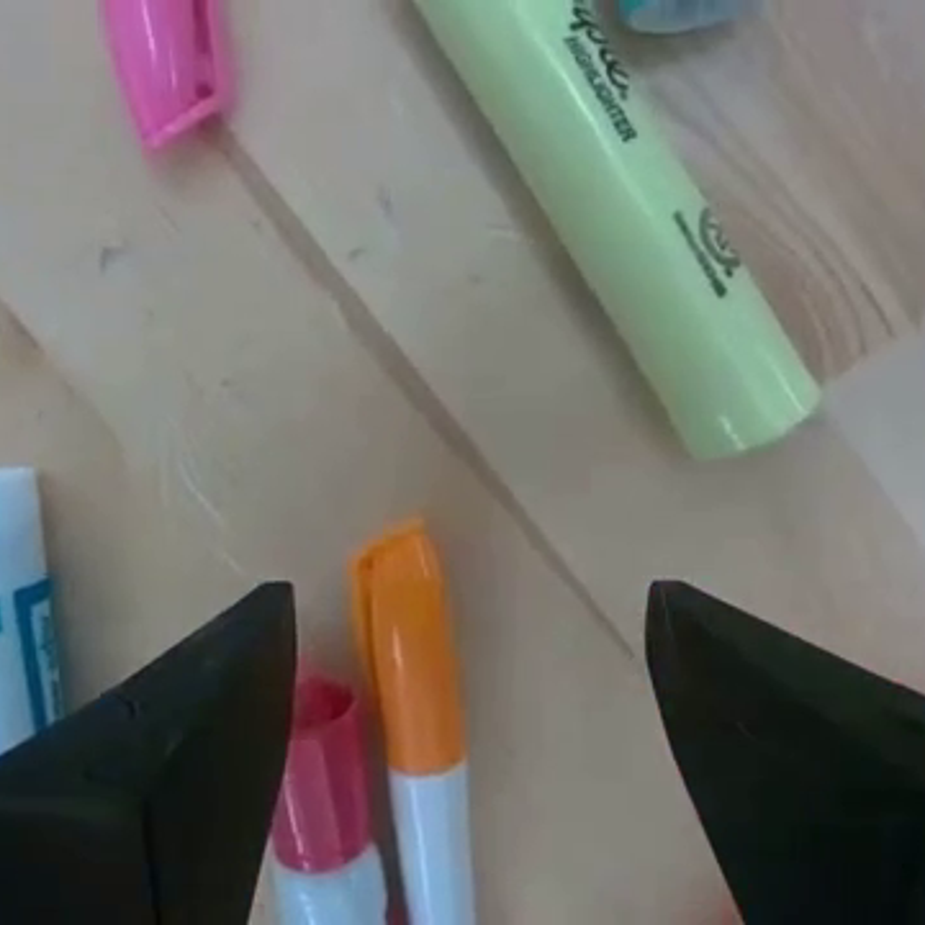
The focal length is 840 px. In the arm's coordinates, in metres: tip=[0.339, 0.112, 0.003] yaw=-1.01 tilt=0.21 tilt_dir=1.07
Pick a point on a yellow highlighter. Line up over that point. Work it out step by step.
Yellow highlighter: pixel (607, 217)
Where the gripper would land: (473, 564)
Error right in the image ≈ 0.016 m
Error up in the image ≈ 0.050 m
Image right, in the arm's axes = (cos(yaw), sin(yaw)) = (cos(-1.01), sin(-1.01)) = (0.532, -0.847)
Image up, in the arm's axes = (-sin(yaw), cos(yaw)) = (0.847, 0.532)
Move = error right × image right + error up × image up = 0.016 × (0.532, -0.847) + 0.050 × (0.847, 0.532) = (0.051, 0.013) m
Goal = tip + move = (0.339, 0.112) + (0.051, 0.013) = (0.390, 0.125) m
Length of the move = √(0.051² + 0.013²) = 0.053 m
Lined up already (within 0.02 m)? 0.053 ≥ 0.02, so no
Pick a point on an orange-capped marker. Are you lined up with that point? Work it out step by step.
Orange-capped marker: pixel (414, 707)
Where the gripper would land: (473, 564)
Error right in the image ≈ -0.008 m
Error up in the image ≈ -0.019 m
Image right, in the arm's axes = (cos(yaw), sin(yaw)) = (cos(-1.01), sin(-1.01)) = (0.532, -0.847)
Image up, in the arm's axes = (-sin(yaw), cos(yaw)) = (0.847, 0.532)
Move = error right × image right + error up × image up = -0.008 × (0.532, -0.847) + (-0.019) × (0.847, 0.532) = (-0.020, -0.003) m
Goal = tip + move = (0.339, 0.112) + (-0.020, -0.003) = (0.319, 0.109) m
Length of the move = √((-0.020)² + (-0.003)²) = 0.02022 m
Lined up (within 0.02 m)? 0.02022 ≥ 0.02, so no
